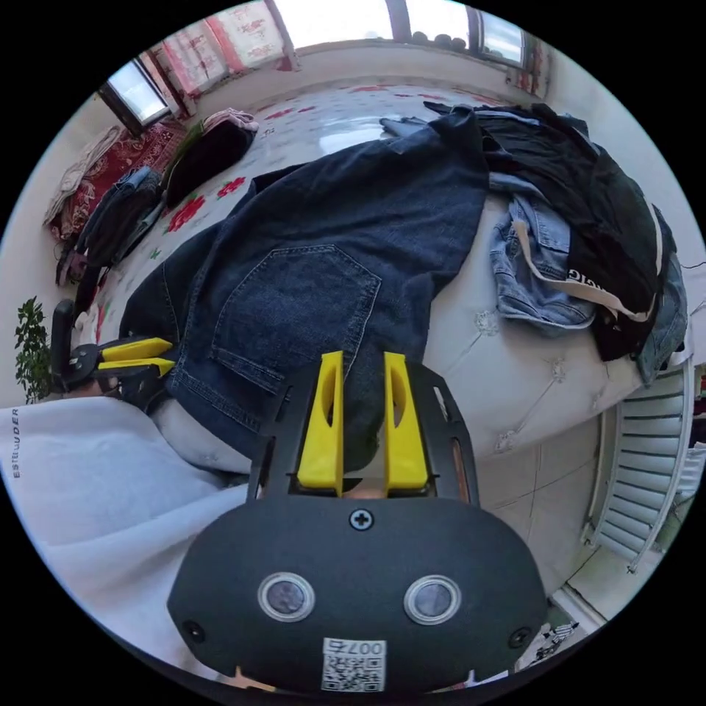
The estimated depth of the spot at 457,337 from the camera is 23.8 cm.
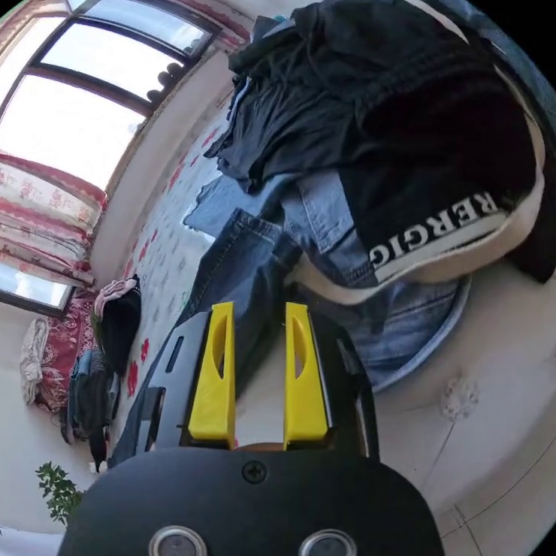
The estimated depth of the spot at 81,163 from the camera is 127.3 cm.
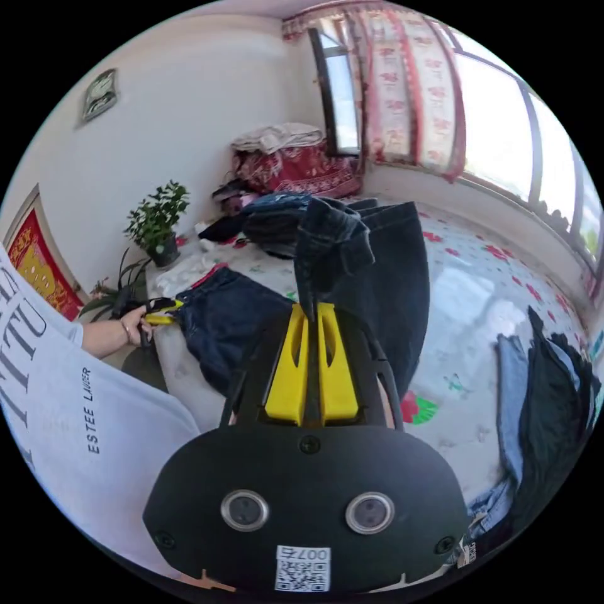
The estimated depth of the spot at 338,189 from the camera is 153.0 cm.
